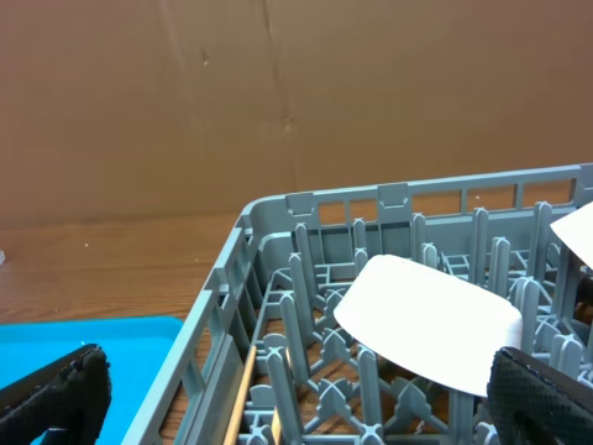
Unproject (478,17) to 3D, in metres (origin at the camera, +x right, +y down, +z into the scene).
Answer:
(0.228, -0.256, 0.497)

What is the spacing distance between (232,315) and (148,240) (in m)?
0.36

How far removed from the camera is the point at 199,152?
2.079 ft

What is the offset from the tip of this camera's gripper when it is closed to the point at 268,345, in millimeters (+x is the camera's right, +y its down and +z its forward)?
(-24, 70, 247)

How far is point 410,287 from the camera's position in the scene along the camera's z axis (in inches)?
8.77

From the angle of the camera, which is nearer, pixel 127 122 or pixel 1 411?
pixel 1 411

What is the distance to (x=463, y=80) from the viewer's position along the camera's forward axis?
531 mm

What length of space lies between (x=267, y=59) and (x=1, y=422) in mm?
557

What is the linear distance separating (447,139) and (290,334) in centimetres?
40.8

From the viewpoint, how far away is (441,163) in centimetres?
58.4

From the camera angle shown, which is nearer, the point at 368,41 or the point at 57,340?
the point at 57,340

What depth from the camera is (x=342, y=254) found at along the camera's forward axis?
1.442ft

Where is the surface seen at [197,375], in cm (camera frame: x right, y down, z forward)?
(-6.1, 9.3, 24.5)

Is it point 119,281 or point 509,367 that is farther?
point 119,281

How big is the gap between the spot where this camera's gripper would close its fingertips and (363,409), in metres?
0.17

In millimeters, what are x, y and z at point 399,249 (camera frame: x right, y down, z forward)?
(110, 28, 428)

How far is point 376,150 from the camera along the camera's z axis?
0.59 metres

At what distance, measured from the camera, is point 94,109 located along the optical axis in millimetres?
629

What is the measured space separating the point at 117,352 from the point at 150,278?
13.8cm

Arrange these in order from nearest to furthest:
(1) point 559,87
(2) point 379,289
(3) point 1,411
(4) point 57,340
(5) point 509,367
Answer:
(3) point 1,411 → (5) point 509,367 → (2) point 379,289 → (4) point 57,340 → (1) point 559,87

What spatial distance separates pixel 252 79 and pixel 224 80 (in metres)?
0.04

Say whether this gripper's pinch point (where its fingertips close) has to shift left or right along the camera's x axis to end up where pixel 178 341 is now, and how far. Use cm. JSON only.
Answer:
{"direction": "left", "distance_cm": 7.1}

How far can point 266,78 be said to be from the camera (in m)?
0.57

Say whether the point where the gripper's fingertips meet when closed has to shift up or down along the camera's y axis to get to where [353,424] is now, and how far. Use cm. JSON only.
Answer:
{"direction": "down", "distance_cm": 10.2}

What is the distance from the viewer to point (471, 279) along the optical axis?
37.4cm

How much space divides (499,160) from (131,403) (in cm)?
54.5

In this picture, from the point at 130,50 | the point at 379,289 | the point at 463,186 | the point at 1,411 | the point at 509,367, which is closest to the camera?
the point at 1,411
